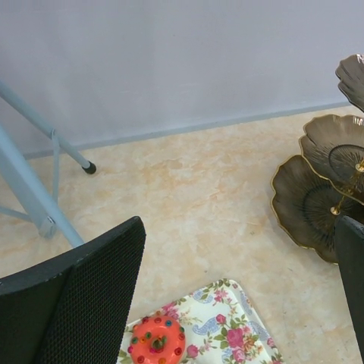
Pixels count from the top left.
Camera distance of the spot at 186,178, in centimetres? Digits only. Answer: 61.0
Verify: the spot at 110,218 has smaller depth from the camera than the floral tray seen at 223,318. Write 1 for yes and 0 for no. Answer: 0
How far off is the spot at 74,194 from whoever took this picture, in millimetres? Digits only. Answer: 594
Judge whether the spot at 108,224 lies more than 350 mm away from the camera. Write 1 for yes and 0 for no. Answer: 1
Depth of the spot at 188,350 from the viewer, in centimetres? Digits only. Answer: 41.9
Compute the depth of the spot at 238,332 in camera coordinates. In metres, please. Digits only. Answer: 0.429
